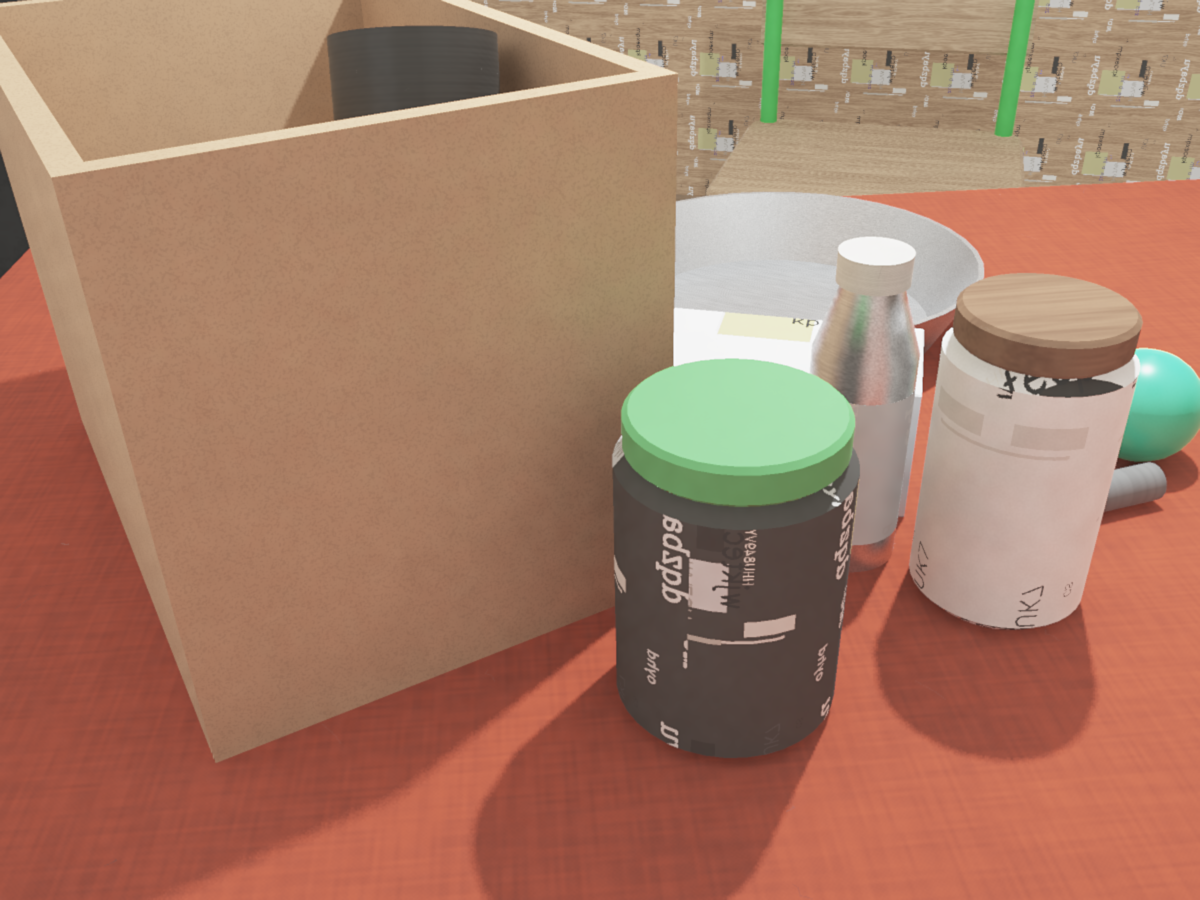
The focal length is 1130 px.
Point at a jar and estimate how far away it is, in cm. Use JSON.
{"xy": [732, 553], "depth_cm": 35.7}
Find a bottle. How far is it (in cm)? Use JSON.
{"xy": [873, 380], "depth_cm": 45.3}
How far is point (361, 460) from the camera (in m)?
0.389
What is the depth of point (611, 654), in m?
0.461
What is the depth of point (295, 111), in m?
0.613
